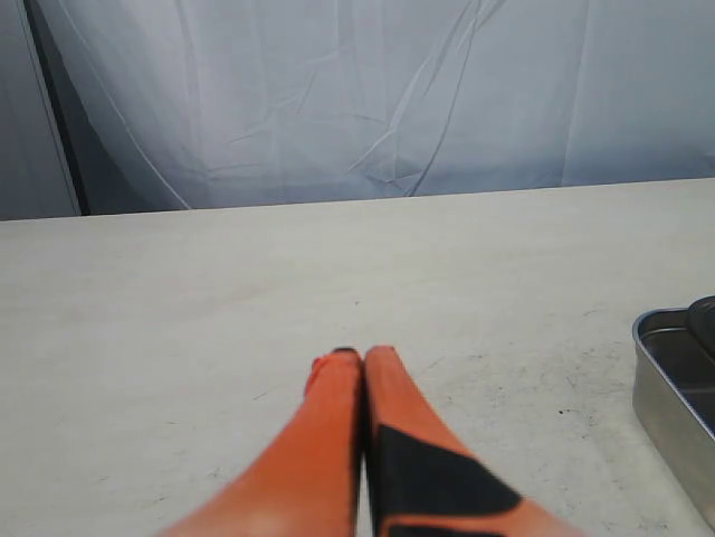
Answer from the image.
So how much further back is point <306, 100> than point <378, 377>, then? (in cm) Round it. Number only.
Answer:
59
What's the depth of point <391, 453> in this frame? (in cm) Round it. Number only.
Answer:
8
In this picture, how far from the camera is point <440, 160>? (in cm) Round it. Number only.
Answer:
76
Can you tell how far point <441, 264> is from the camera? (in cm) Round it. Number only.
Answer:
55
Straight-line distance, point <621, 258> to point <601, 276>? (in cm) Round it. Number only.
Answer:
5
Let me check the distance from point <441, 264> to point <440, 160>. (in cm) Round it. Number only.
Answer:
25
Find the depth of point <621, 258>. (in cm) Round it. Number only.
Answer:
56
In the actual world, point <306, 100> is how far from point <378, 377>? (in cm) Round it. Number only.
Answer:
63
